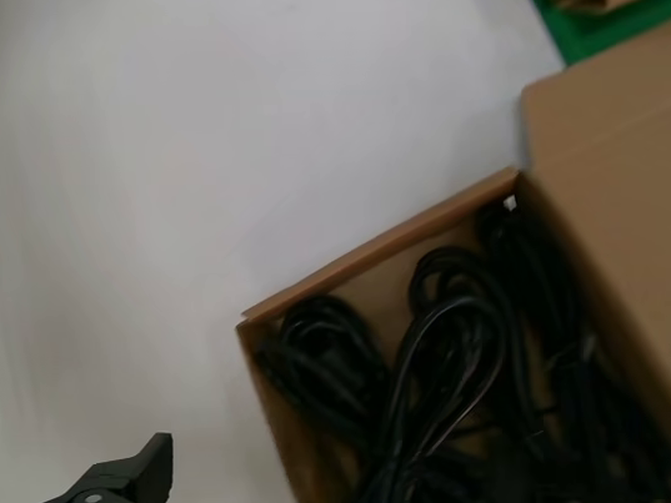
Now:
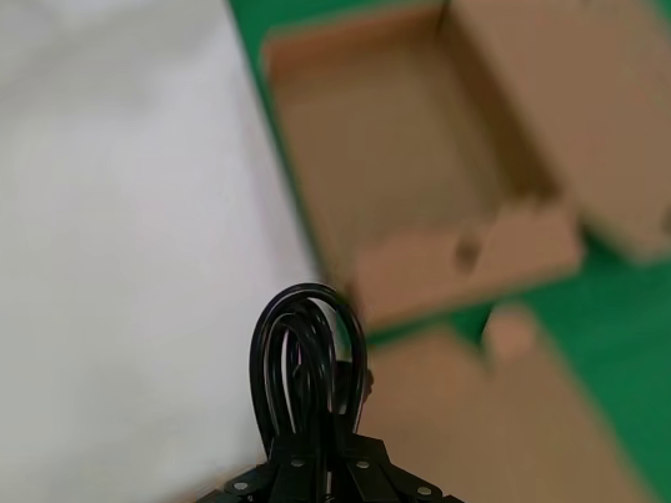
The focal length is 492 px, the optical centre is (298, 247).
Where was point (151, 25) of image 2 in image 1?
out of view
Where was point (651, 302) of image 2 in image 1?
out of view
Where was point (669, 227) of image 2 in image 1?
out of view
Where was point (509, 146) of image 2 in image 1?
out of view
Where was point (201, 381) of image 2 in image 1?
[396, 129]
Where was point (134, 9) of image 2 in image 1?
out of view
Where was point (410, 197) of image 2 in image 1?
out of view
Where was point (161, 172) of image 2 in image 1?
out of view
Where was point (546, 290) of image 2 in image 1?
out of view
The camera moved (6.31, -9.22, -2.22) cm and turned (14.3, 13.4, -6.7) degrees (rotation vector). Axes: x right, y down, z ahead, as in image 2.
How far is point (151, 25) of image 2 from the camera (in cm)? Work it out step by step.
Match in image 1: out of view, so can't triangulate
Estimated depth ≈ 50.2 cm
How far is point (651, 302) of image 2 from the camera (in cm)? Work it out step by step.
Match in image 1: out of view, so can't triangulate
Estimated depth ≈ 39.1 cm
